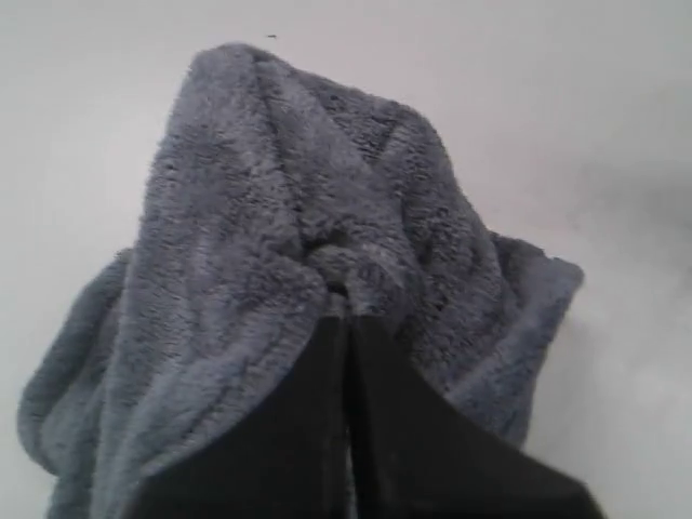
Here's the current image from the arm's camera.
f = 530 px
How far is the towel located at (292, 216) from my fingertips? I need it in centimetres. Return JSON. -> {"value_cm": 7.7}
